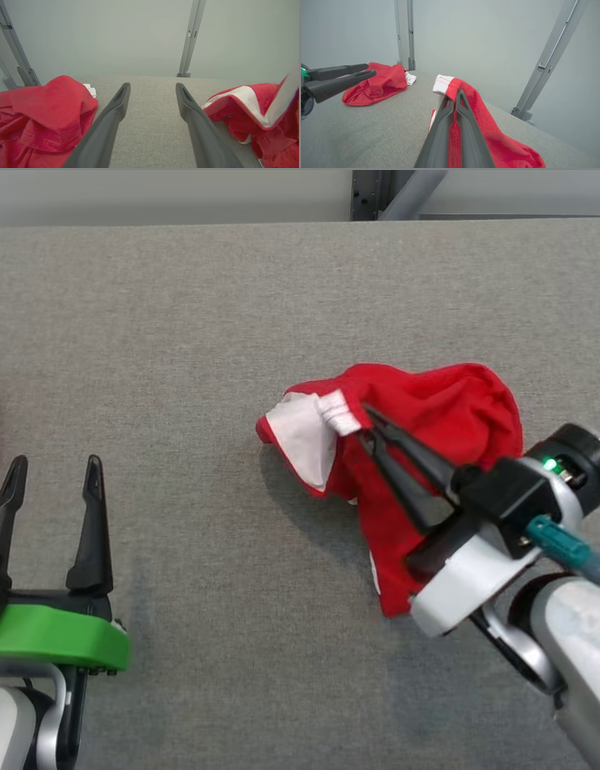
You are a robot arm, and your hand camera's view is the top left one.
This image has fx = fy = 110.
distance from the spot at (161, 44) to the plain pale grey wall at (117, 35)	25.7 cm
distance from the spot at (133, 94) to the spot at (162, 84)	11.0 cm
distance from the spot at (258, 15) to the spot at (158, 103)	77.5 cm
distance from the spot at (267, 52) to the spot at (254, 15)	28.7 cm
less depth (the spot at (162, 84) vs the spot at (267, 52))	The spot at (162, 84)
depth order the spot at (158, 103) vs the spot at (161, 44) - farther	The spot at (161, 44)
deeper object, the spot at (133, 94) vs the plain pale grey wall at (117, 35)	The plain pale grey wall at (117, 35)
